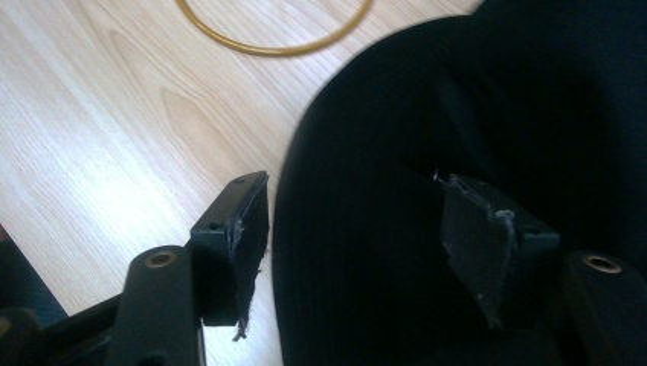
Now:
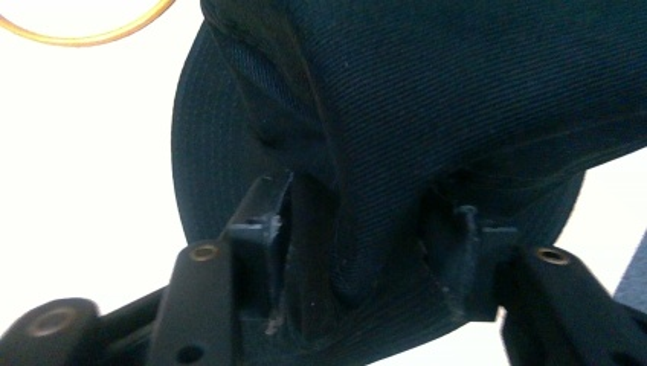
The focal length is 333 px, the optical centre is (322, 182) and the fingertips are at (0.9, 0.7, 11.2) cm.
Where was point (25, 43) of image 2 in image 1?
[206, 43]
